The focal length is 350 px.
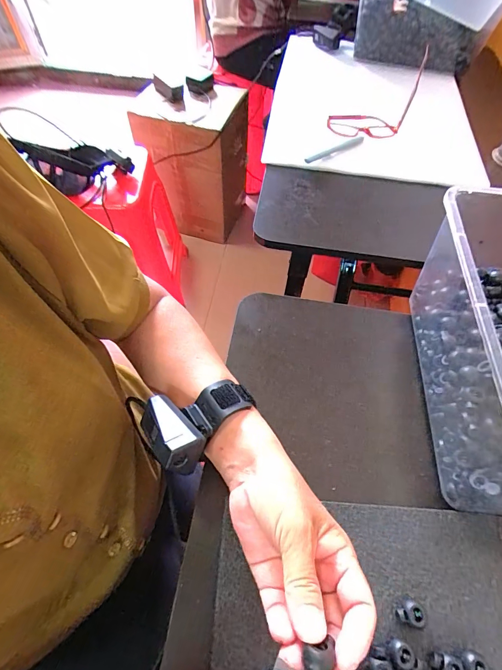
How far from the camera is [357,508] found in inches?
12.21

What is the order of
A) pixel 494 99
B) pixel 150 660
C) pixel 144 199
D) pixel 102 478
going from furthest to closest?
pixel 144 199 → pixel 494 99 → pixel 150 660 → pixel 102 478

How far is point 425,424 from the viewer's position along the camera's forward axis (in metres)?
0.370

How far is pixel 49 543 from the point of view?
0.277 meters

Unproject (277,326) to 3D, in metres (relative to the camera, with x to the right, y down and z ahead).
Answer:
(0.032, -0.010, 0.422)

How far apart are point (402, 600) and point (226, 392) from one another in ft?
0.707

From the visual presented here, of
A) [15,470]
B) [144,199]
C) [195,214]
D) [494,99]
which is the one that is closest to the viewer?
[15,470]

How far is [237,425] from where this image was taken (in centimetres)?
28.8

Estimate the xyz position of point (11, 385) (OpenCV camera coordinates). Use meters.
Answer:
(-0.152, 0.032, 0.221)

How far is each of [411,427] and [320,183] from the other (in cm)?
40.6

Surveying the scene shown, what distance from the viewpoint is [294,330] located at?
423 millimetres

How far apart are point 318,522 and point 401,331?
0.268m

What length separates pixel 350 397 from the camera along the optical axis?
0.383m

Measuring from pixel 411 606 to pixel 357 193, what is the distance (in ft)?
1.762

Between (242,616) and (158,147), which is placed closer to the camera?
(242,616)

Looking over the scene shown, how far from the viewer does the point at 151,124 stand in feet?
3.741

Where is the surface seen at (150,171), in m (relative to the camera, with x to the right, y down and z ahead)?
(-0.312, -0.506, 1.083)

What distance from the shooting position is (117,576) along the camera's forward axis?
14.39 inches

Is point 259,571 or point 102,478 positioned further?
point 102,478

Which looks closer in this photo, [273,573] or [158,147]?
[273,573]

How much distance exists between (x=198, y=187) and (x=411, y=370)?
44.68 inches

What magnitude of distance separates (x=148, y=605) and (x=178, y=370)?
283 millimetres

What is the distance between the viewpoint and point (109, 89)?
183.1 centimetres
